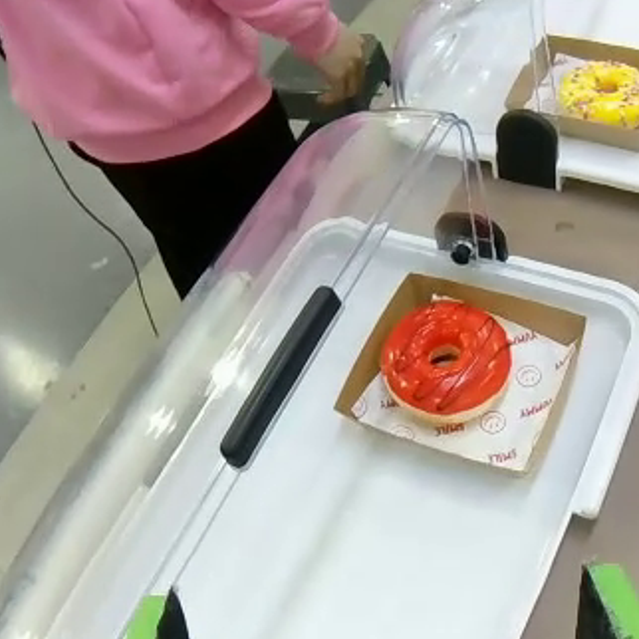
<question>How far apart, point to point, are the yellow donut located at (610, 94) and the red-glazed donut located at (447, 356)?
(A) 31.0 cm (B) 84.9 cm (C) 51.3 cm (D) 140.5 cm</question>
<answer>(A) 31.0 cm</answer>
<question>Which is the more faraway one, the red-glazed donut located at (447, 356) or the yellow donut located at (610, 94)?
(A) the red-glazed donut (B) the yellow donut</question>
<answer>(B) the yellow donut</answer>
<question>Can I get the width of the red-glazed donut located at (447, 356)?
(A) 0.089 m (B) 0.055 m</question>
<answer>(A) 0.089 m</answer>
